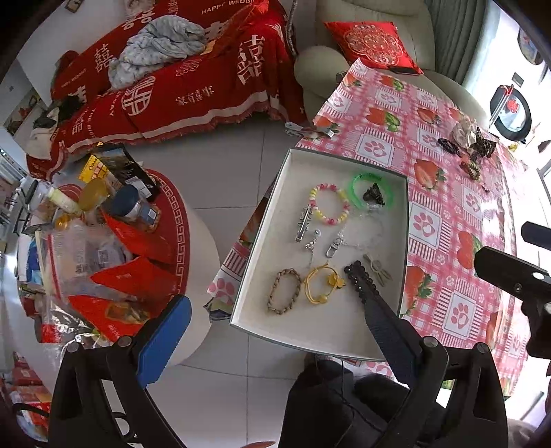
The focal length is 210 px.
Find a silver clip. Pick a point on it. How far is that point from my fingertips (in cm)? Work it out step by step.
Where the fingertips would meet: pixel (277, 291), depth ≈ 13.1 cm
Silver clip: pixel (337, 241), depth ≈ 30.0 cm
Forward = object depth - fingertip depth = 30.0 - 13.1 = 16.9 cm
Right of the fingertips ≈ 8.7 cm
Down from the fingertips ≈ -2.6 cm
Distance = sqrt(forward^2 + right^2 + down^2) = sqrt(16.9^2 + 8.7^2 + (-2.6)^2) = 19.2 cm
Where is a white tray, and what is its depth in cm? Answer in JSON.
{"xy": [333, 328], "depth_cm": 25.9}
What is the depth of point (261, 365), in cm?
73.1
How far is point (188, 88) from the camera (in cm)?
83.3
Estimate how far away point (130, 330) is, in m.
0.349
